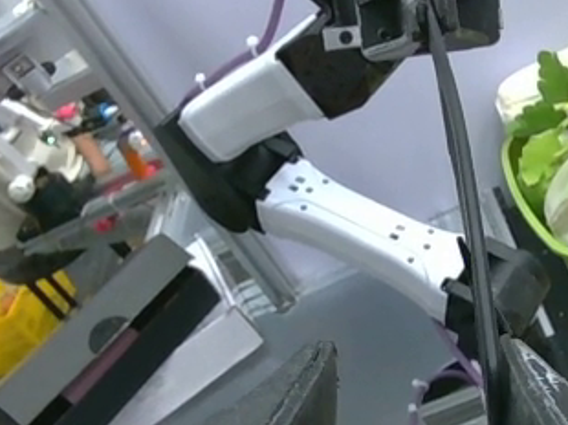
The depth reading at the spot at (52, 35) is 44.3 inches.
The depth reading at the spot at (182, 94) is 32.2 inches.
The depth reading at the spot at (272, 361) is 33.8 inches.
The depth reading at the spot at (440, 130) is 33.3 inches.
